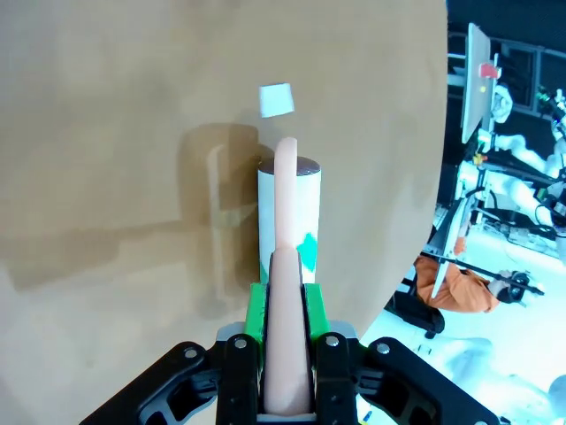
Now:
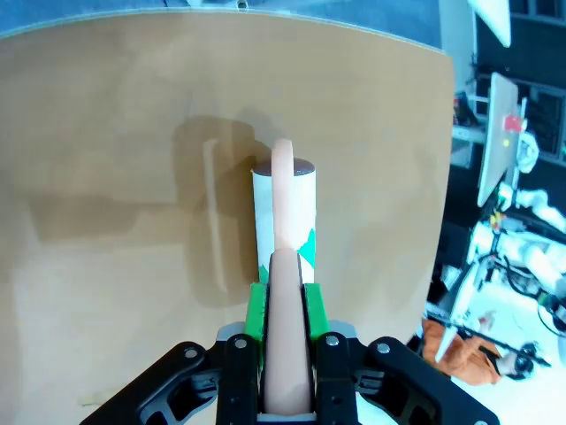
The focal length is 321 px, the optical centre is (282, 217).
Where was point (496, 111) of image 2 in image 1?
[473, 60]
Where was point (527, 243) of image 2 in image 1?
[511, 178]
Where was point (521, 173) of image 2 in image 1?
[496, 124]
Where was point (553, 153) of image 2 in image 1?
[526, 105]
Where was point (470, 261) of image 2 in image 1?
[458, 197]
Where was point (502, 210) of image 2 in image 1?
[483, 152]
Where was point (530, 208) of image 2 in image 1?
[509, 151]
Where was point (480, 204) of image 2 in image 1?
[464, 141]
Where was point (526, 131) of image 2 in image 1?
[500, 84]
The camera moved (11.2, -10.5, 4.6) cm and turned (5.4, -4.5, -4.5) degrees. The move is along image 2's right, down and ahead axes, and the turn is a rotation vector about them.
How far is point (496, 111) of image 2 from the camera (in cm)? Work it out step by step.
In image 1: (473, 60)
Lens distortion: too large to triangulate
Depth ≈ 113.3 cm
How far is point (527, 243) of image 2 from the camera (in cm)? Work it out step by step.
In image 1: (511, 178)
Lens distortion: too large to triangulate
Depth ≈ 121.2 cm
